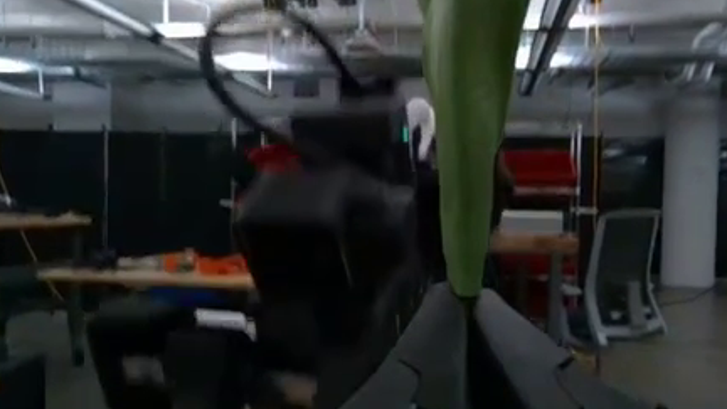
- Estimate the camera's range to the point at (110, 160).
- 4.59 metres
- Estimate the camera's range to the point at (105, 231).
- 4.42 metres
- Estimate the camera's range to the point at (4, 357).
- 2.15 metres
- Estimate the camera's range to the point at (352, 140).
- 0.27 metres
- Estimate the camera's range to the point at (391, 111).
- 0.26 metres
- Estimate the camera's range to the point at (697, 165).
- 4.75 metres
